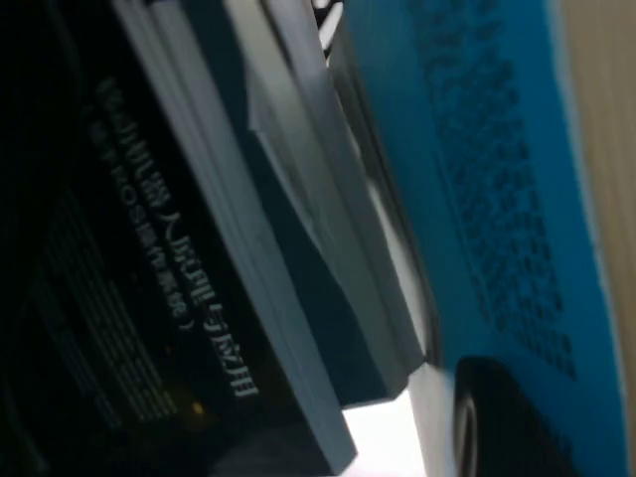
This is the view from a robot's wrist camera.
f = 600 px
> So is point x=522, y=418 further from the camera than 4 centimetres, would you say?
yep
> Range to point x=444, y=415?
13.6 centimetres
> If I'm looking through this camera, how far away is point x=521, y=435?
8.0 centimetres
